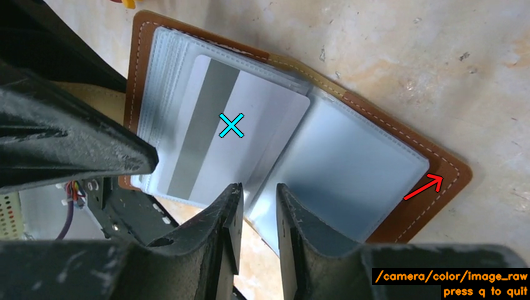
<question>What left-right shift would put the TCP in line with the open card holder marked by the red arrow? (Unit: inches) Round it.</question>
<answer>right: 3</answer>
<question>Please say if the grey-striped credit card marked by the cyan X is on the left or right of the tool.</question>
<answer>left</answer>
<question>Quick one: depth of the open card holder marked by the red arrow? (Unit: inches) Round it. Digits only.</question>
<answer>4</answer>
